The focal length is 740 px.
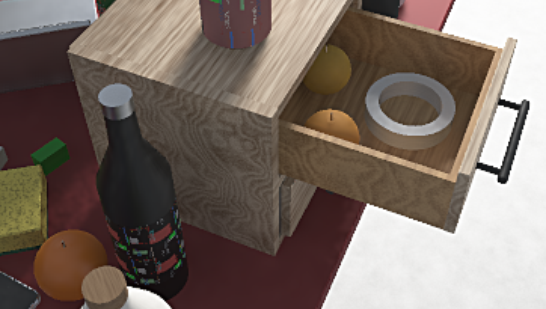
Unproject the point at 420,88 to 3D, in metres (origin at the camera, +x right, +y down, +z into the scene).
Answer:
(0.181, -0.082, 0.895)

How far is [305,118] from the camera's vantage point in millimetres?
886

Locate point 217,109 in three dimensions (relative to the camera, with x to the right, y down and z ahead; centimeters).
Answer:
(-5.6, -4.7, 75.9)

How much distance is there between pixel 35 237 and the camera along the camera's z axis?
0.91 m

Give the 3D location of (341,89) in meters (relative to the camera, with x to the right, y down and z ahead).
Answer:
(0.086, -0.082, 0.918)

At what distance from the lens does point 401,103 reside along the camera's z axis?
90.1cm

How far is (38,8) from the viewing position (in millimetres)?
1227

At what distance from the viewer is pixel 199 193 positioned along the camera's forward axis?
2.916 feet

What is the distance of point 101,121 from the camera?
0.87m

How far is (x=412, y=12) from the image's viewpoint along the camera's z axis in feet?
4.04

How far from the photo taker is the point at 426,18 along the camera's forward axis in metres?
1.22

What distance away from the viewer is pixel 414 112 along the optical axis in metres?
0.89
